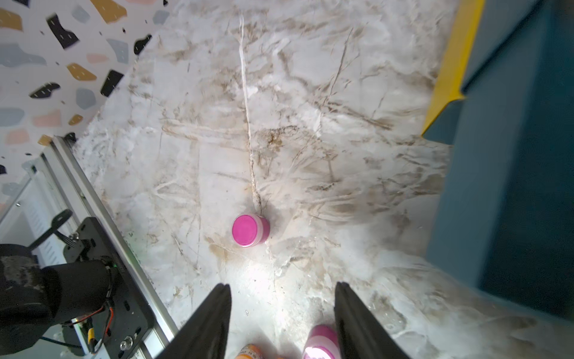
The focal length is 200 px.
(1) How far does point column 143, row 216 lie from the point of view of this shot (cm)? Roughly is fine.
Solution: About 30 cm.
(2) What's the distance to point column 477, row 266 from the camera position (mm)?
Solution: About 76 mm.
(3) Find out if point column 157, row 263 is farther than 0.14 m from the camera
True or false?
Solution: True.
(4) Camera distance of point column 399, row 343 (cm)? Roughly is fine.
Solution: About 18 cm.
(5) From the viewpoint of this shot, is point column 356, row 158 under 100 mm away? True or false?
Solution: False.
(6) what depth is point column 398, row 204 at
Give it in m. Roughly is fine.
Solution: About 0.21 m.
